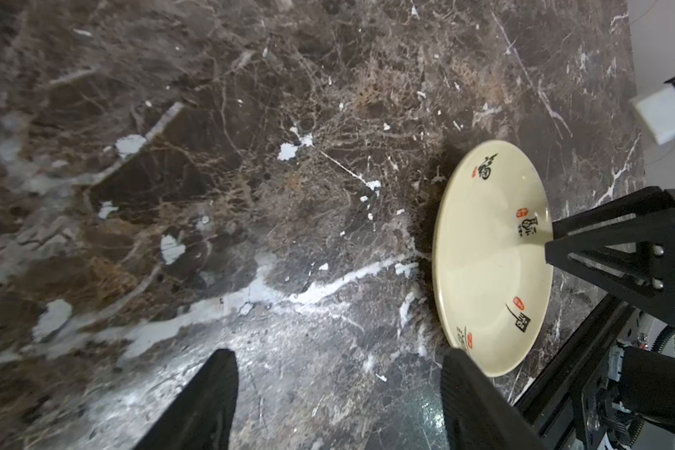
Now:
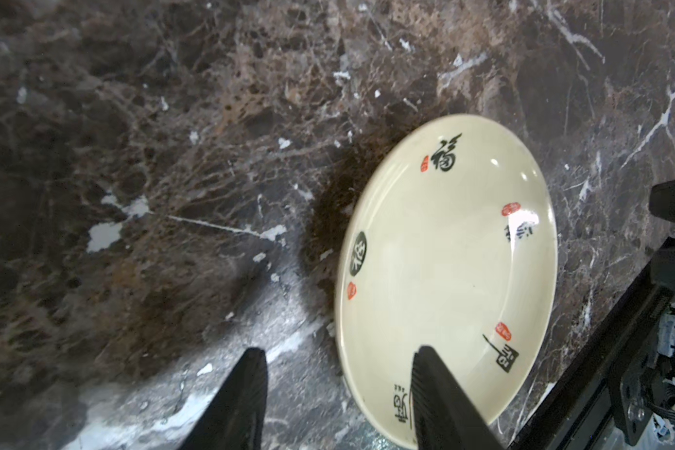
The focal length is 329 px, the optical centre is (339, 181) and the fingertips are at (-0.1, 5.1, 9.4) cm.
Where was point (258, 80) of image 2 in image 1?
[378, 82]
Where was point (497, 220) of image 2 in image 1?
[514, 220]
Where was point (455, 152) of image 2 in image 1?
[491, 167]
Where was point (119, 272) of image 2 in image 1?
[290, 179]
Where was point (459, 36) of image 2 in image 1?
[487, 91]
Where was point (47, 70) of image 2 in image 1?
[279, 42]
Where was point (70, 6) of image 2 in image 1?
[296, 10]
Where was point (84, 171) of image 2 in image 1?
[285, 107]
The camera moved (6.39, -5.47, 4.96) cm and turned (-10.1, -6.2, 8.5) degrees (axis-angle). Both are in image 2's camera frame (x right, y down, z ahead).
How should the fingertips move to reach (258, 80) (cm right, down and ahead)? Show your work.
Match in image 1: (378, 82)
Lens distortion: small
Corrected for the turn = (378, 82) rotated by (10.1, 6.2, -8.5) degrees = (398, 4)
Shift in x = 398 - 258 = 140 px
Pixels from centre = 398 - 339 = 59 px
Depth = (focal length · move right - pixels from centre · move ahead) / shift = (329 · 6.39 - 59 · 4.96) / 140 = (2102.31 - 292.64) / 140 = 1809.67 / 140 = 12.9 cm
Right of the camera ≈ -3.2 cm
Down from the camera ≈ -3.7 cm
From the fingertips = (right, down, depth) - fingertips = (-3.2, -3.7, 12.9) - (-0.1, 5.1, 9.4) = (-3.1, -8.8, 3.5) cm
Between the fingers? no
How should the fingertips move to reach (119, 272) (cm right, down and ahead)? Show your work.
Match in image 1: (290, 179)
Lens distortion: small
Corrected for the turn = (290, 179) rotated by (10.1, 6.2, -8.5) degrees = (321, 126)
Shift in x = 321 - 119 = 202 px
Pixels from centre = 321 - 339 = -18 px
Depth = (focal length · move right - pixels from centre · move ahead) / shift = (329 · 6.39 - (-18) · 4.96) / 202 = (2102.31 - (-89.28)) / 202 = 2191.59 / 202 = 10.8 cm
Right of the camera ≈ -7.2 cm
Down from the camera ≈ 2.8 cm
From the fingertips = (right, down, depth) - fingertips = (-7.2, 2.8, 10.8) - (-0.1, 5.1, 9.4) = (-7.1, -2.3, 1.4) cm
Between the fingers? no
